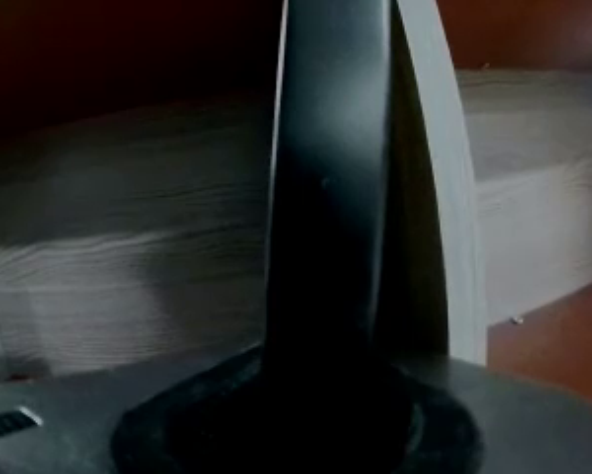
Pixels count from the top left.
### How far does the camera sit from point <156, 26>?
Approx. 9.0 cm.

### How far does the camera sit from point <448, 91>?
Approx. 6.1 cm.

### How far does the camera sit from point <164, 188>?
Approx. 19.0 cm.

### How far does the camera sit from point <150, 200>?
Approx. 19.1 cm.

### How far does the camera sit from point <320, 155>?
Approx. 6.3 cm.

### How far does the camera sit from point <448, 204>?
Approx. 6.5 cm.

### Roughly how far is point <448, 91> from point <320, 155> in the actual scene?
Approx. 3.6 cm.

